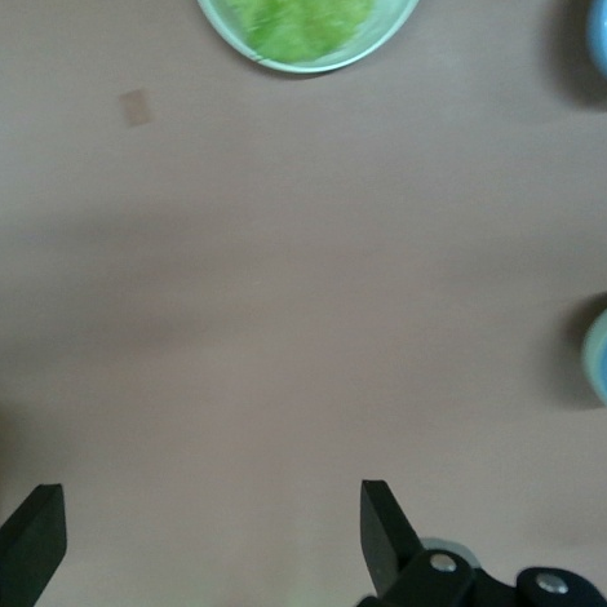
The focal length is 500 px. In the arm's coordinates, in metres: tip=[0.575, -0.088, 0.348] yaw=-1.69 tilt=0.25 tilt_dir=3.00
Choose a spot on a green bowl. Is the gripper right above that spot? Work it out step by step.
Green bowl: pixel (367, 35)
Where the gripper would land: (237, 246)
Error right in the picture: about 0.116 m
Error up in the picture: about 0.185 m
Picture right, in the arm's axes = (cos(yaw), sin(yaw)) = (cos(-1.69), sin(-1.69)) = (-0.119, -0.993)
Picture up, in the arm's axes = (-sin(yaw), cos(yaw)) = (0.993, -0.119)
Move = error right * picture right + error up * picture up = 0.116 * (-0.119, -0.993) + 0.185 * (0.993, -0.119) = (0.170, -0.137) m
Target = tip + move = (0.575, -0.088) + (0.170, -0.137) = (0.745, -0.225) m
Length of the move = sqrt(0.170^2 + (-0.137)^2) = 0.218 m
Lined up (within 0.02 m)? 0.218 >= 0.02, so no
